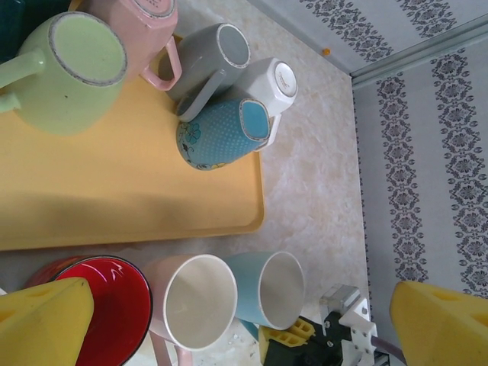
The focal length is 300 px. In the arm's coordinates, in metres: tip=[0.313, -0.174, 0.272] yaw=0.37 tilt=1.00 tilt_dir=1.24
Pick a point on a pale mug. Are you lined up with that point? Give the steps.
Pale mug: at (198, 301)
Spot straight below the gripper: (60, 271)
Gap right in the image ≈ 0.134 m
Gap up in the image ≈ -0.031 m
Image right, in the arm's axes = (cos(yaw), sin(yaw)) = (cos(0.37), sin(0.37)) = (0.932, 0.362)
Image up, in the arm's axes = (-sin(yaw), cos(yaw)) = (-0.362, 0.932)
Move = gap right * image right + gap up * image up = 0.134 * (0.932, 0.362) + (-0.031) * (-0.362, 0.932) = (0.136, 0.020) m
Target = tip + move = (0.313, -0.174) + (0.136, 0.020) = (0.449, -0.154) m
Distance to move = sqrt(0.136^2 + 0.020^2) = 0.137 m
Lined up (within 0.02 m)? 0.137 >= 0.02, so no
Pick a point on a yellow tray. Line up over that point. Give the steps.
Yellow tray: at (114, 191)
Spot straight below the gripper: (60, 271)
Gap right in the image ≈ 0.056 m
Gap up in the image ≈ 0.082 m
Image right, in the arm's axes = (cos(yaw), sin(yaw)) = (cos(0.37), sin(0.37)) = (0.932, 0.362)
Image up, in the arm's axes = (-sin(yaw), cos(yaw)) = (-0.362, 0.932)
Move = gap right * image right + gap up * image up = 0.056 * (0.932, 0.362) + 0.082 * (-0.362, 0.932) = (0.023, 0.097) m
Target = tip + move = (0.313, -0.174) + (0.023, 0.097) = (0.336, -0.077) m
Distance to move = sqrt(0.023^2 + 0.097^2) = 0.100 m
Lined up already (within 0.02 m)? 0.100 >= 0.02, so no
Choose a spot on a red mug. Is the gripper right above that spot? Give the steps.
Red mug: at (118, 297)
Spot straight below the gripper: (60, 271)
Gap right in the image ≈ 0.058 m
Gap up in the image ≈ -0.025 m
Image right, in the arm's axes = (cos(yaw), sin(yaw)) = (cos(0.37), sin(0.37)) = (0.932, 0.362)
Image up, in the arm's axes = (-sin(yaw), cos(yaw)) = (-0.362, 0.932)
Move = gap right * image right + gap up * image up = 0.058 * (0.932, 0.362) + (-0.025) * (-0.362, 0.932) = (0.063, -0.002) m
Target = tip + move = (0.313, -0.174) + (0.063, -0.002) = (0.376, -0.176) m
Distance to move = sqrt(0.063^2 + (-0.002)^2) = 0.063 m
Lined up (within 0.02 m)? 0.063 >= 0.02, so no
